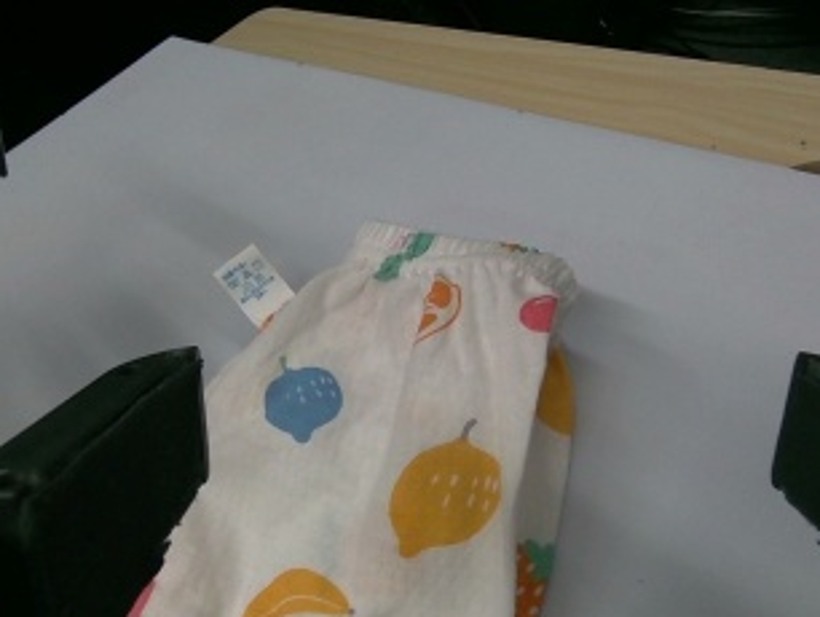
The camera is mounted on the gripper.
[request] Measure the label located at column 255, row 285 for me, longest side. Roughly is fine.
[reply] 3 cm.
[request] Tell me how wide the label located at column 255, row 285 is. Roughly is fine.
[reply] 2 cm.
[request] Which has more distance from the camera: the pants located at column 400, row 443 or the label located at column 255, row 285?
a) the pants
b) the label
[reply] b) the label
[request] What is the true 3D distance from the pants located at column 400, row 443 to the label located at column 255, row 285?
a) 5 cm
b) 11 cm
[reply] b) 11 cm
